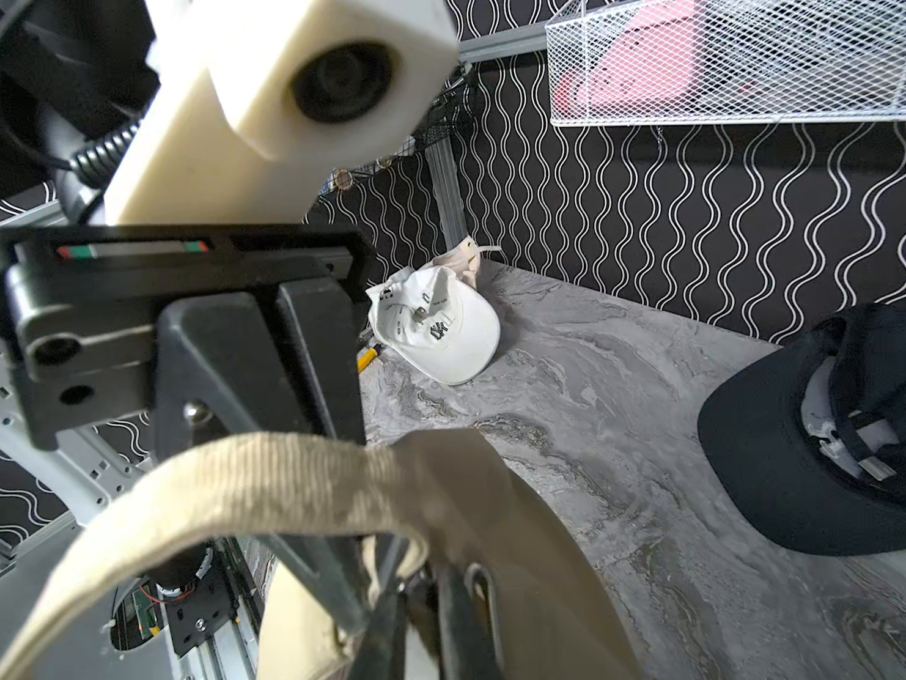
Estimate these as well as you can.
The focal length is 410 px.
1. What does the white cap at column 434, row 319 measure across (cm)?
17.0 centimeters
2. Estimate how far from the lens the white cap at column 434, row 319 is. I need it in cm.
77.5 centimeters
